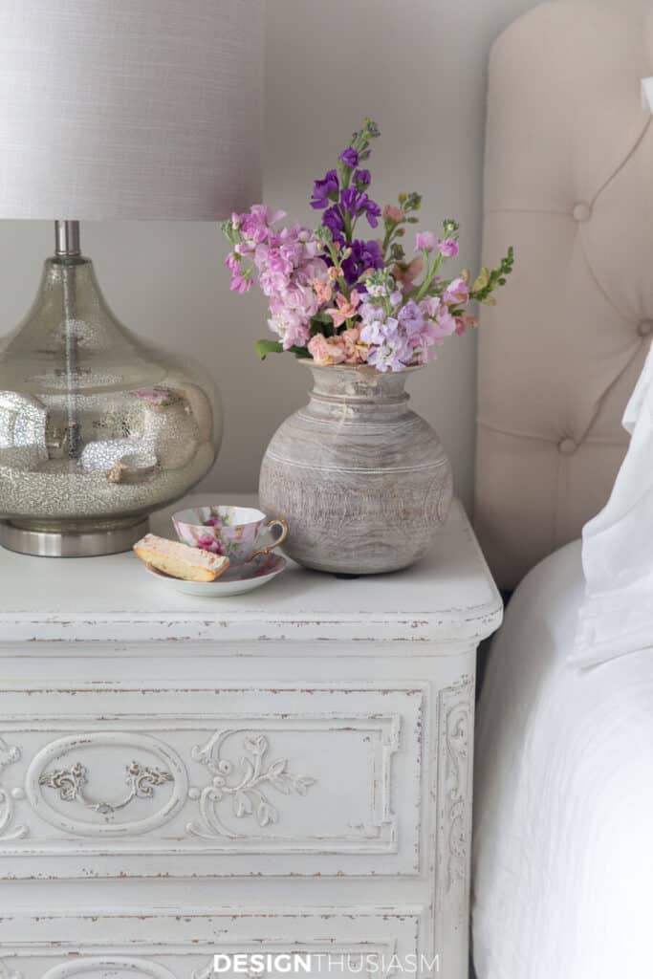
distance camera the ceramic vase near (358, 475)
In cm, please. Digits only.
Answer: 170.3
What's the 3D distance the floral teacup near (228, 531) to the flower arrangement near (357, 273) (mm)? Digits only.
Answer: 295
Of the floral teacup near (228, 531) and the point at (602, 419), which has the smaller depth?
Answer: floral teacup near (228, 531)
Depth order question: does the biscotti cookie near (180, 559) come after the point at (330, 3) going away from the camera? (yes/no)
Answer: no
